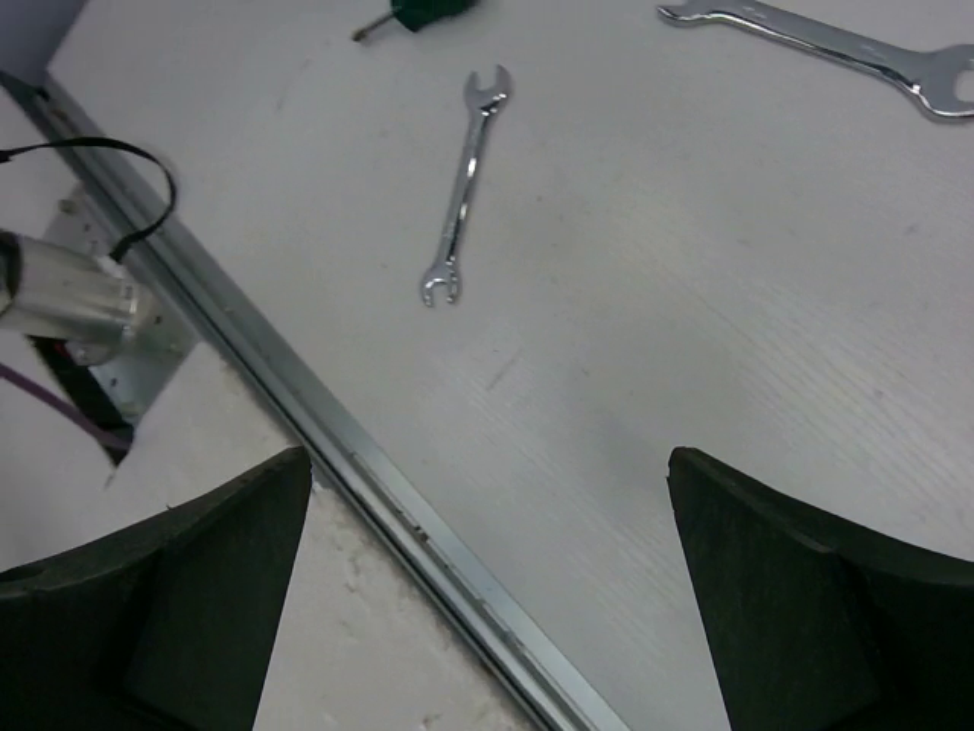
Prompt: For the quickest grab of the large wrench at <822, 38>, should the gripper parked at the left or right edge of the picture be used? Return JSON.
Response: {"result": "right"}

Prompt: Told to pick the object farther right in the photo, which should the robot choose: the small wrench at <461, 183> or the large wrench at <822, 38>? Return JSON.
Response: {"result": "the large wrench"}

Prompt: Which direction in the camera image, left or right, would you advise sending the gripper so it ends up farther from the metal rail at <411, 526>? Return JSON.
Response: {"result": "right"}

